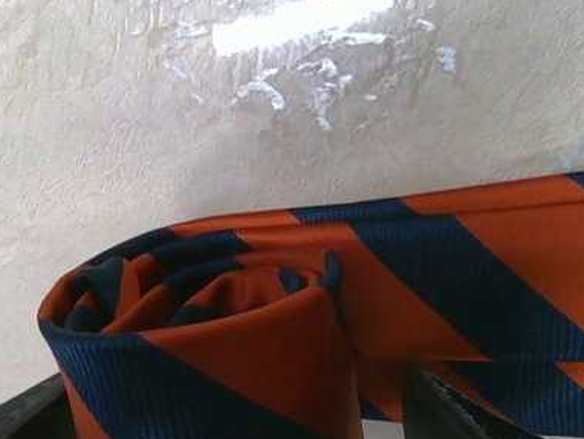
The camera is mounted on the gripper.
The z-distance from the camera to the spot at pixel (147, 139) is 6.3 in.
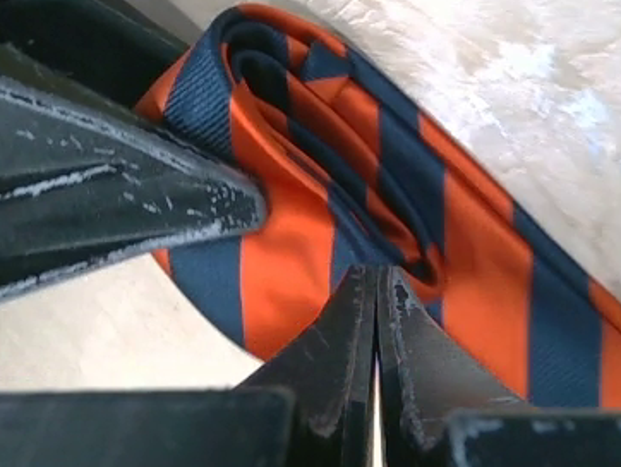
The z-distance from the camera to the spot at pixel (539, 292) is 6.7 in.
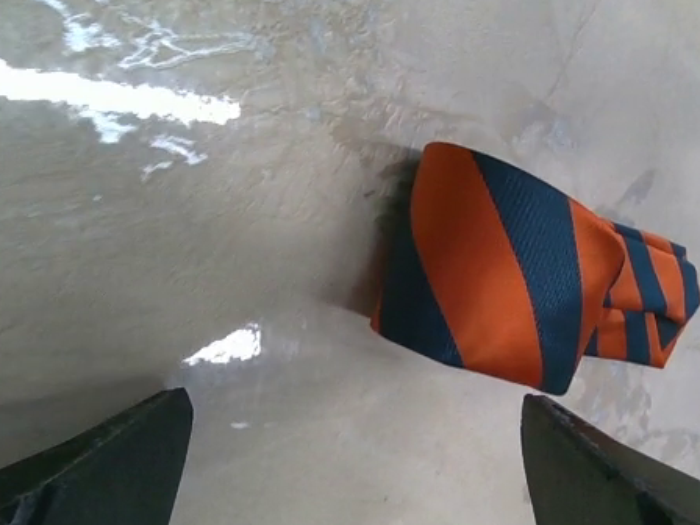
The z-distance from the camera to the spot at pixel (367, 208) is 7.3 in.
